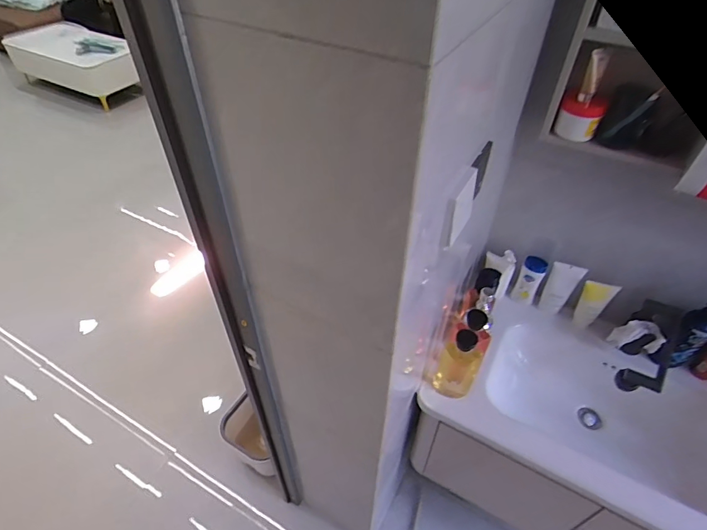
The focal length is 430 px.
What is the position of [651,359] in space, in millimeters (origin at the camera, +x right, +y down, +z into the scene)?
(892, 285, 1283)

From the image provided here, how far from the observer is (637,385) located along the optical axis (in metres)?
1.081

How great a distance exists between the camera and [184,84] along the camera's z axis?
1.565 feet

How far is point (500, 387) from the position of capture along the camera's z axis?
4.372ft

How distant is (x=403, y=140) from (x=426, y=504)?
2.035 meters

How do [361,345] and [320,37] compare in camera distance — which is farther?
[361,345]

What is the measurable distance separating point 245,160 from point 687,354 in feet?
4.504

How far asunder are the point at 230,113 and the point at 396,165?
0.728 feet

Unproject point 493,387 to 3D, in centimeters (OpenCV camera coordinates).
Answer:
(43.9, 38.6, 134.4)

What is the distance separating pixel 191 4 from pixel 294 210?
0.250 m

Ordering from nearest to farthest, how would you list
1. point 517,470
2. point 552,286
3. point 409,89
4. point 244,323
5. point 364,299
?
point 409,89 → point 364,299 → point 244,323 → point 517,470 → point 552,286

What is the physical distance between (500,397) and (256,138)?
115.8 centimetres

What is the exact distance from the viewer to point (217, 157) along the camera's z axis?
0.547 m

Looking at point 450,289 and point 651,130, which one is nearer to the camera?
point 651,130

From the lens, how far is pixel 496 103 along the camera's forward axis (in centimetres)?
94.1

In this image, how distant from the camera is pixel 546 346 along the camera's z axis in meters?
1.273

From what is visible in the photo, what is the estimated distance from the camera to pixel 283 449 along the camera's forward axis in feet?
4.187

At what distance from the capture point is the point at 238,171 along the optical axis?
0.565 metres

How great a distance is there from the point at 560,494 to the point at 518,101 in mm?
905

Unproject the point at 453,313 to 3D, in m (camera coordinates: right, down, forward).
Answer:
(0.277, 0.134, 1.190)

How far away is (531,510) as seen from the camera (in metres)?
1.167

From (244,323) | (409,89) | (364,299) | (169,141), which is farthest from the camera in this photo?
(244,323)

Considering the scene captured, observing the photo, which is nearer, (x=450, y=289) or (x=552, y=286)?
(x=450, y=289)
